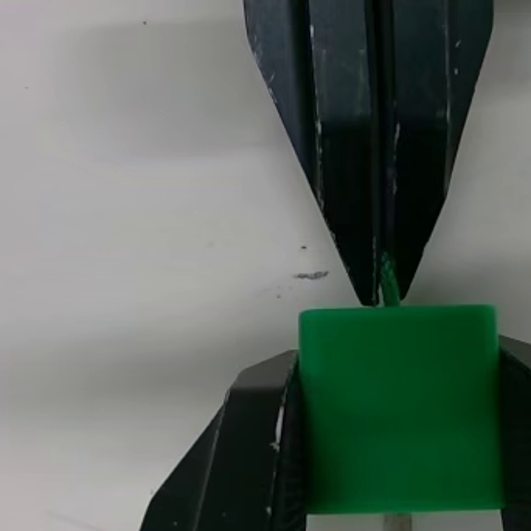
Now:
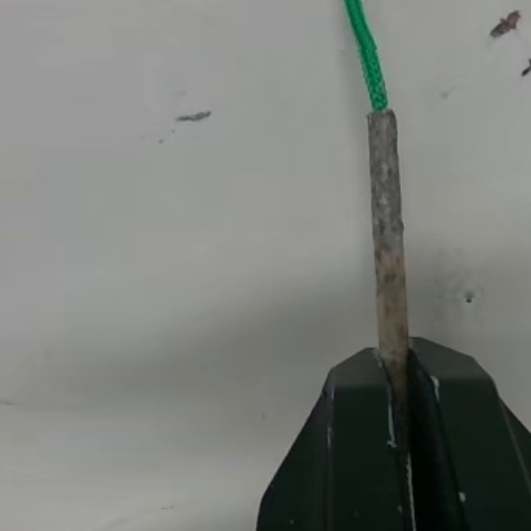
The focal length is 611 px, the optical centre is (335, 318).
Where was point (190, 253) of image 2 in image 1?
hidden
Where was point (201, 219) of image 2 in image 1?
hidden
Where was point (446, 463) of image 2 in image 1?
on the gripper
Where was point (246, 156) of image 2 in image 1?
hidden
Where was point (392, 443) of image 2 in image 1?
on the gripper
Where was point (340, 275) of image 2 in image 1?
hidden
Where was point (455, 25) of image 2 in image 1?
out of view
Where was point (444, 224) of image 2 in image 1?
out of view
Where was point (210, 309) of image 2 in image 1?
hidden
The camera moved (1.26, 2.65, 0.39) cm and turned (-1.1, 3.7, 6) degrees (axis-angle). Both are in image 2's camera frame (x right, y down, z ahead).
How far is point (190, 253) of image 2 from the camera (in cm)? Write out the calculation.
In image 1: hidden, so can't triangulate
Estimated depth ≈ 10.6 cm
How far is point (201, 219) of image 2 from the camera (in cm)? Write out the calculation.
In image 1: hidden, so can't triangulate
Estimated depth ≈ 10.6 cm
